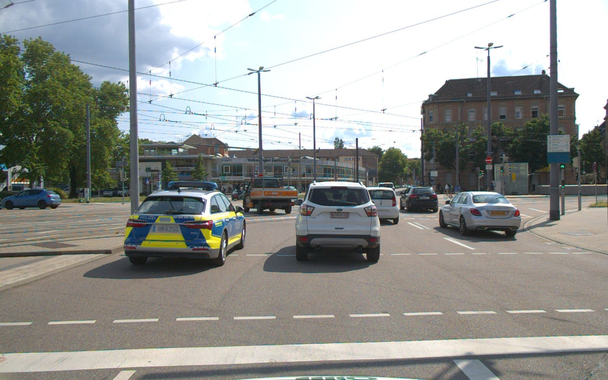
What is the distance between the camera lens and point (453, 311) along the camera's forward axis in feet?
21.5

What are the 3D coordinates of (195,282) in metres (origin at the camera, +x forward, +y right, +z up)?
(8.66, -1.92, -1.54)

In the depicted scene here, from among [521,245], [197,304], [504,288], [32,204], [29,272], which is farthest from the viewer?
[32,204]

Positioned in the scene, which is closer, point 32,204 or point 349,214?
point 349,214

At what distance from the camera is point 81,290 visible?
7.61 meters

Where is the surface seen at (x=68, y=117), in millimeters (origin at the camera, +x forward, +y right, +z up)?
(67044, -31552, 8719)

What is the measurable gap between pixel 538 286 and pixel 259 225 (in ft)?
43.0

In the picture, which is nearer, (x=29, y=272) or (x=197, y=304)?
(x=197, y=304)

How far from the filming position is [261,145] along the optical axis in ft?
185

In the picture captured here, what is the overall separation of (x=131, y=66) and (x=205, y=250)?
8.03 m

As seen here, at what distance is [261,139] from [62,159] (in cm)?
2785

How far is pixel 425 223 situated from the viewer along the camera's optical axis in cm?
2180

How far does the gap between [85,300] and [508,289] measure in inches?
247

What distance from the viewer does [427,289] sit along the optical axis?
790 centimetres

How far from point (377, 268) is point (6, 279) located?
6.45 metres

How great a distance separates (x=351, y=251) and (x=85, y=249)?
240 inches

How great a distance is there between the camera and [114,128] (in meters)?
72.3

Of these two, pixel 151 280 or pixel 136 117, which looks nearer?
pixel 151 280

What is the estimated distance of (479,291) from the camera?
7.79m

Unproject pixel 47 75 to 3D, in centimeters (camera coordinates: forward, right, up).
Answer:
(6470, -3305, 1349)

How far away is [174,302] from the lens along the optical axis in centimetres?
676

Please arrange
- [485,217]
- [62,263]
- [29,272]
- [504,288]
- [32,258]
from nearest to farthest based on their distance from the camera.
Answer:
[504,288]
[29,272]
[62,263]
[32,258]
[485,217]

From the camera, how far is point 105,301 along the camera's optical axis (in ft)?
22.3
